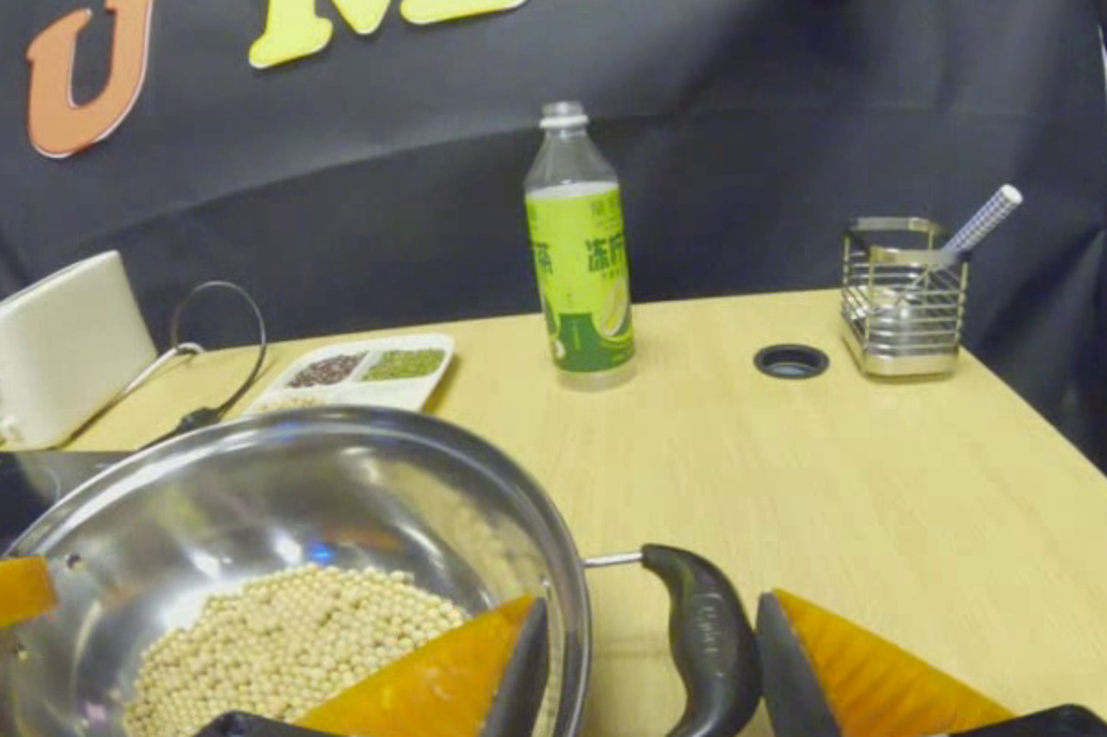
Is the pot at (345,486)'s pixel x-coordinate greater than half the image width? no
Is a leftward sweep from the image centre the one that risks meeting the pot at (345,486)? yes
